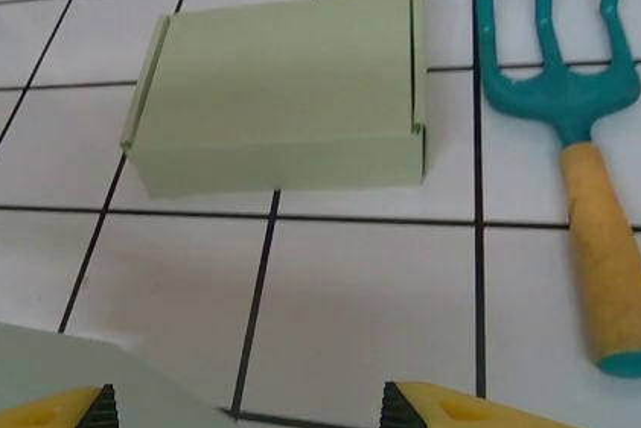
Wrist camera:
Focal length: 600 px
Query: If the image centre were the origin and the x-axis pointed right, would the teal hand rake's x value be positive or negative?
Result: positive
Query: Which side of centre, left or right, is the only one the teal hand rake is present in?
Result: right
